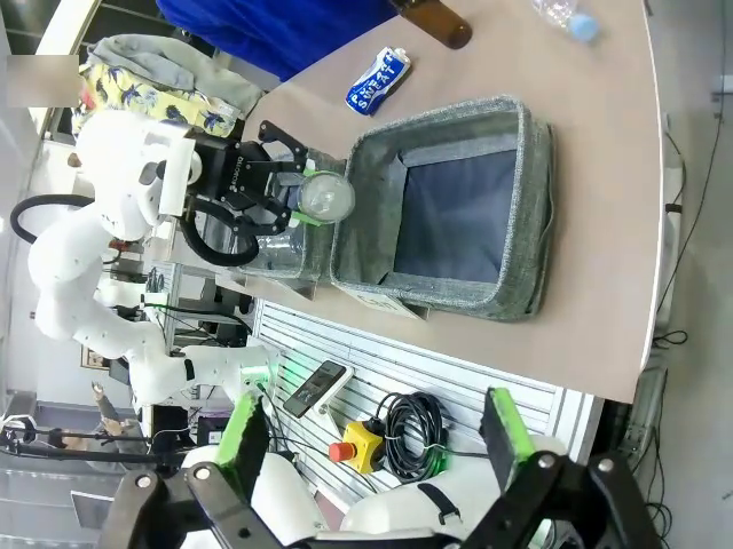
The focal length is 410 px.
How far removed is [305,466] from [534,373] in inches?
28.80

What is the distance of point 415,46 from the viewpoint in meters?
0.633

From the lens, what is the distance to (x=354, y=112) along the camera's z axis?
75.0cm

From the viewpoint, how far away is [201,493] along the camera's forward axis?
8.5 cm

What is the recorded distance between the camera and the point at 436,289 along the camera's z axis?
1.714ft

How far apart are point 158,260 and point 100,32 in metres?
4.469

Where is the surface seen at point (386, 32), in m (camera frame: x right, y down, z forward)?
(0.040, -0.490, 0.705)

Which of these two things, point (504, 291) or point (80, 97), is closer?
point (504, 291)

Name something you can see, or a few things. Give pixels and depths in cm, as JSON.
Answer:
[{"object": "basket", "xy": [529, 206], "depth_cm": 37.3}, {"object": "held can", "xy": [324, 196], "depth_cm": 44.5}]

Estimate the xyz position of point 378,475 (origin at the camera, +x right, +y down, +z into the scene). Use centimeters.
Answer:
(2.4, 37.7, 75.0)

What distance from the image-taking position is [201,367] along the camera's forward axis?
105.1 centimetres

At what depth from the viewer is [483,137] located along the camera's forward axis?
0.486 metres

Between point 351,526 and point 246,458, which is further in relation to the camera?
point 351,526

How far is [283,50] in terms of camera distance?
914 millimetres

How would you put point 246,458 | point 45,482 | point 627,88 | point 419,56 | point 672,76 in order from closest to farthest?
point 246,458 → point 627,88 → point 419,56 → point 672,76 → point 45,482

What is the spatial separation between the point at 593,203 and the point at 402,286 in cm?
28.3

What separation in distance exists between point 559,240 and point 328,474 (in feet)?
2.422

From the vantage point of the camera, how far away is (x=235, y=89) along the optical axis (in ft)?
3.851
